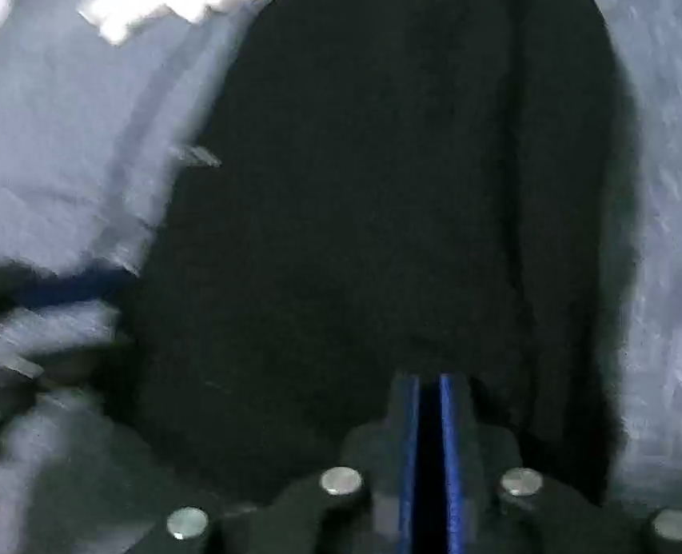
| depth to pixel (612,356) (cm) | 15.5 |
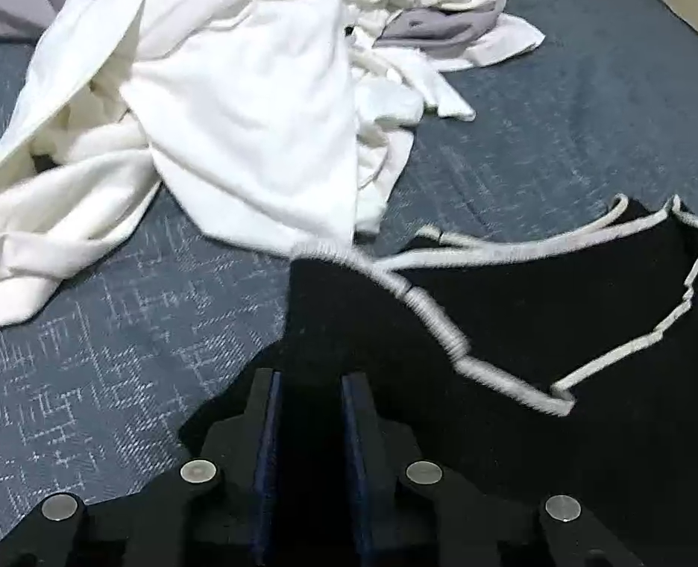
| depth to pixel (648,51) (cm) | 50.7 |
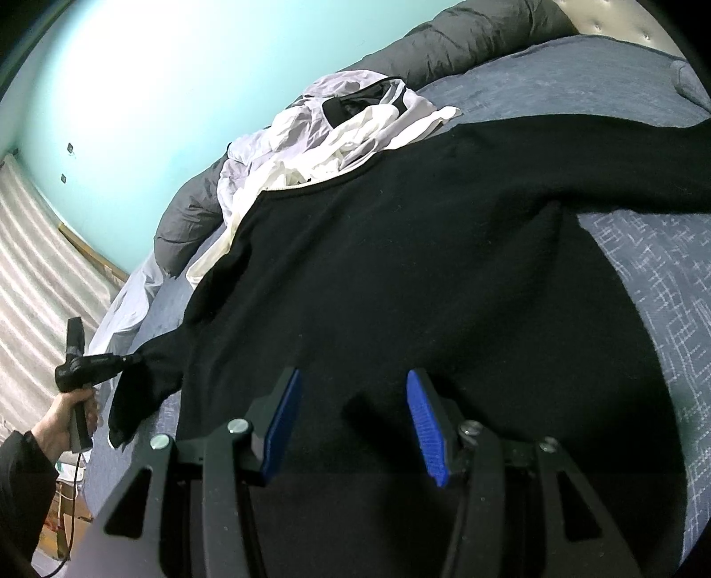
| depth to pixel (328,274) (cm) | 23.0 |
